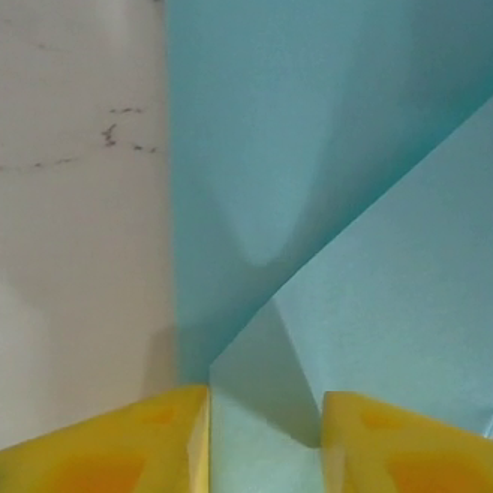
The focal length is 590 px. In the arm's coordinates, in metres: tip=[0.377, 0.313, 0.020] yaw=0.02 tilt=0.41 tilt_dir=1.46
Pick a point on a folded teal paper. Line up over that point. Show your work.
Folded teal paper: at (387, 201)
Going straight down, the gripper lands at: (269, 412)
Error right in the picture ≈ 0.020 m
Error up in the picture ≈ 0.035 m
Picture right, in the arm's axes = (cos(yaw), sin(yaw)) = (cos(0.02), sin(0.02)) = (1.000, 0.020)
Picture up, in the arm's axes = (-sin(yaw), cos(yaw)) = (-0.020, 1.000)
Move = error right * picture right + error up * picture up = 0.020 * (1.000, 0.020) + 0.035 * (-0.020, 1.000) = (0.019, 0.035) m
New position = tip + move = (0.377, 0.313) + (0.019, 0.035) = (0.396, 0.348) m
Length of the move = sqrt(0.019^2 + 0.035^2) = 0.040 m
Lined up already (within 0.02 m)? 0.040 >= 0.02, so no
